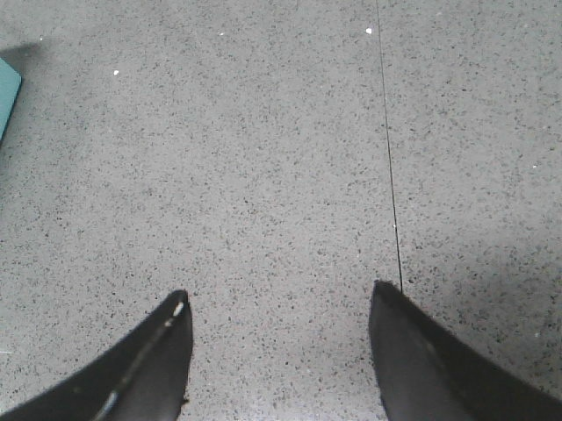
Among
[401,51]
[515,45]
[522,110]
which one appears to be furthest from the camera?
[401,51]

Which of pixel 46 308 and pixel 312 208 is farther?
pixel 46 308

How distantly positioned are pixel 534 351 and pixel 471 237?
0.078 meters

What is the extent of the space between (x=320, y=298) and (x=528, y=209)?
154 mm

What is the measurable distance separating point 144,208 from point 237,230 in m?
0.098

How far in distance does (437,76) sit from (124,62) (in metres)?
0.328

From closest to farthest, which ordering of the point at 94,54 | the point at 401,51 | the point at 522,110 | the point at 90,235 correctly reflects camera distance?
the point at 522,110
the point at 401,51
the point at 90,235
the point at 94,54

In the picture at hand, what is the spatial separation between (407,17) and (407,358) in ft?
1.196

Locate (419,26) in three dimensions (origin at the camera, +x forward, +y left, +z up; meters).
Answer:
(0.376, -0.122, 0.150)

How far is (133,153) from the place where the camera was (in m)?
0.424

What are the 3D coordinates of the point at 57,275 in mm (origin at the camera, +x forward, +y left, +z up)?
(397, 201, -69)

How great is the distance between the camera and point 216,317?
333 millimetres

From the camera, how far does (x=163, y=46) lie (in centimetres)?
46.9

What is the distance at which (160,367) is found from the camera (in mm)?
86

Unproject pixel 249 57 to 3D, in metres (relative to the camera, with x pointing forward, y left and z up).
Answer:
(0.425, 0.028, 0.140)

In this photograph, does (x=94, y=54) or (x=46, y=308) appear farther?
(x=94, y=54)

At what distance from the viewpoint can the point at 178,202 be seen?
386 mm

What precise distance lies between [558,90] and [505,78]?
0.037 metres

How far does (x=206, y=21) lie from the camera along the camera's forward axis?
463 millimetres

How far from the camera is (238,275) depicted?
0.341 meters

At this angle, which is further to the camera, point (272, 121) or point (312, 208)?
point (272, 121)

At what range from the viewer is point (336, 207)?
13.24 inches

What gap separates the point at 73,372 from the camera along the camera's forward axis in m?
0.355
